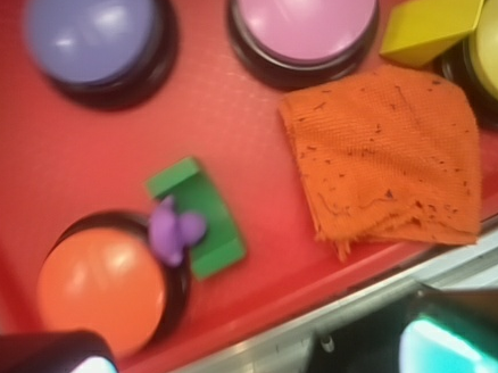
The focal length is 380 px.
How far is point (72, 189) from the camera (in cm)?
22.3
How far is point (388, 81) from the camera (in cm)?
19.9
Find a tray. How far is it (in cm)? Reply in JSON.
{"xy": [22, 162], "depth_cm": 22.3}
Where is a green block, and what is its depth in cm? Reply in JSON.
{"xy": [183, 180], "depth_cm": 19.8}
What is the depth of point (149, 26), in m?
0.193
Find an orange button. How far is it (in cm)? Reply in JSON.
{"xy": [102, 287], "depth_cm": 19.5}
